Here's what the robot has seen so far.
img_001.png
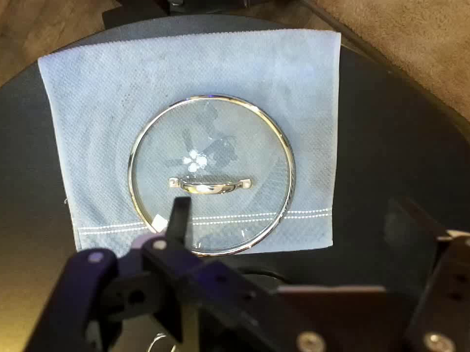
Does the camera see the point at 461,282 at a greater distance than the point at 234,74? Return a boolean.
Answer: False
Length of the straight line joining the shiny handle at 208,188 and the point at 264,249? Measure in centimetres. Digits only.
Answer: 13.6
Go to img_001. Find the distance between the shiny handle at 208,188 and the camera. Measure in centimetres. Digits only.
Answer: 55.6
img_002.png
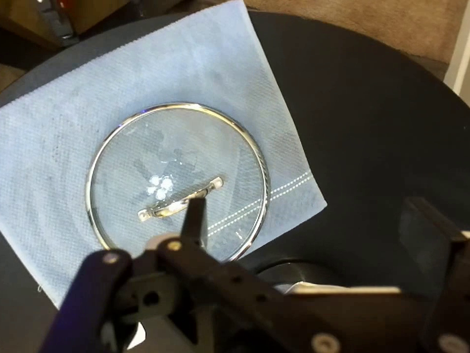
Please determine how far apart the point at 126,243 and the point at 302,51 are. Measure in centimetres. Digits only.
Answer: 37.0
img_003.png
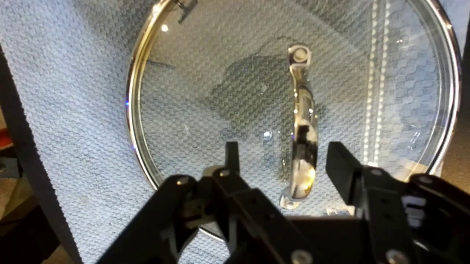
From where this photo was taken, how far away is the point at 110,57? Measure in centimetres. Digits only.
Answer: 20.6
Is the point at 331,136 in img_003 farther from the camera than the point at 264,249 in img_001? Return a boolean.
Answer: False
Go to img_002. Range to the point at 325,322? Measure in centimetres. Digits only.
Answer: 7.6
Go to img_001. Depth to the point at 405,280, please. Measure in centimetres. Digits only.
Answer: 59.1
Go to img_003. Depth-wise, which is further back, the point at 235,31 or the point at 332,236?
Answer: point at 235,31
